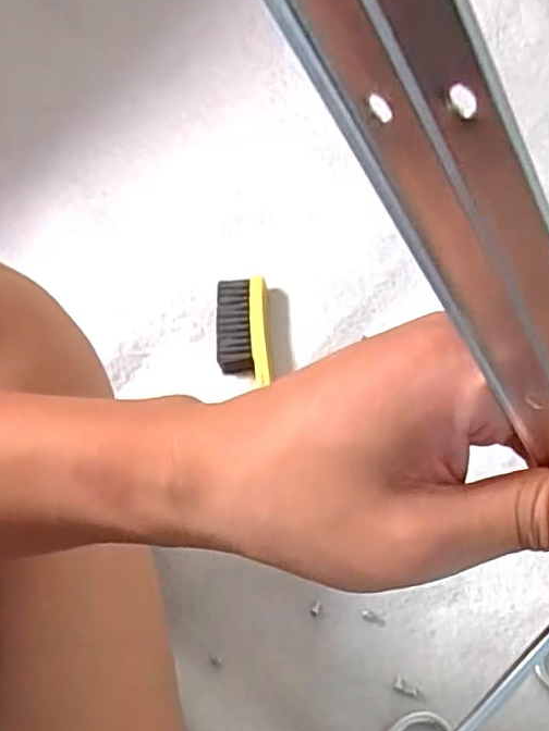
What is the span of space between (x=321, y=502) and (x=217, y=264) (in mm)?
342

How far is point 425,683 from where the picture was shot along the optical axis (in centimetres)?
34.4

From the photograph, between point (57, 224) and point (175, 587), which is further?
point (57, 224)

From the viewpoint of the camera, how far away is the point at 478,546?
0.169 meters

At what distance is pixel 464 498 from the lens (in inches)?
6.72

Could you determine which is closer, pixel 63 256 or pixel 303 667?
pixel 303 667

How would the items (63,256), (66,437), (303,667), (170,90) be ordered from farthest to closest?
(170,90)
(63,256)
(303,667)
(66,437)

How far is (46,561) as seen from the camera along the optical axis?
0.890 feet

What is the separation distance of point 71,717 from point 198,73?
0.514 meters

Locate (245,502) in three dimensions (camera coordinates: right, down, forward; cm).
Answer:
(-0.7, 3.5, 18.2)

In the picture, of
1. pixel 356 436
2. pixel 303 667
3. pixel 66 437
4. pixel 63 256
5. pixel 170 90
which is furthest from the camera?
pixel 170 90

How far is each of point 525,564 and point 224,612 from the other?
0.165m

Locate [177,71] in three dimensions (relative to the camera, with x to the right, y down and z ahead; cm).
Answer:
(-7.8, -23.9, 62.1)

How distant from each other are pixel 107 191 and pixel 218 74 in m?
0.155

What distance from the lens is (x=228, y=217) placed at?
0.520 meters

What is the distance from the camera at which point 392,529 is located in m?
0.166

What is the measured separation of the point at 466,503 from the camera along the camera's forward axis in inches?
6.67

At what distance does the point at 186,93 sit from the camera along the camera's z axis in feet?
1.980

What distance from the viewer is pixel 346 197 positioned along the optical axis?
530 millimetres

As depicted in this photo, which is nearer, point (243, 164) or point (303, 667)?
point (303, 667)

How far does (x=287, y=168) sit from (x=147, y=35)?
172mm

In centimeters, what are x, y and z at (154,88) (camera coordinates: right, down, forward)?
(-9.4, -21.9, 60.5)
